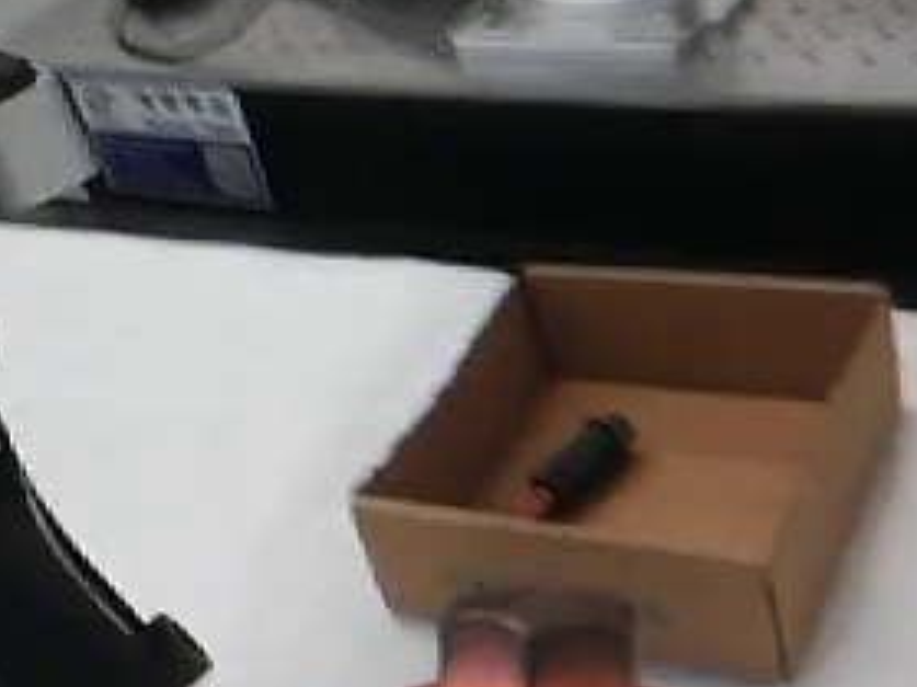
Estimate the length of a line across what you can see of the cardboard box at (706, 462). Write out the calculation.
Actual span ≈ 15.7 cm
Edges: (430, 411), (863, 492)
Span in the image = sqrt((863 - 430)^2 + (492 - 411)^2) = 441 px
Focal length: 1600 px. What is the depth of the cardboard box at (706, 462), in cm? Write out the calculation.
Distance = focal length * actual span / span in the image = 1600 * 15.7 / 441 = 57.0 cm
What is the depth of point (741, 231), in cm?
71.9
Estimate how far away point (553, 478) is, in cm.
58.0
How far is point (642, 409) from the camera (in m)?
0.621
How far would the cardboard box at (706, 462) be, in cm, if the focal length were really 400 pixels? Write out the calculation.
Distance = focal length * actual span / span in the image = 400 * 15.7 / 441 = 14.2 cm
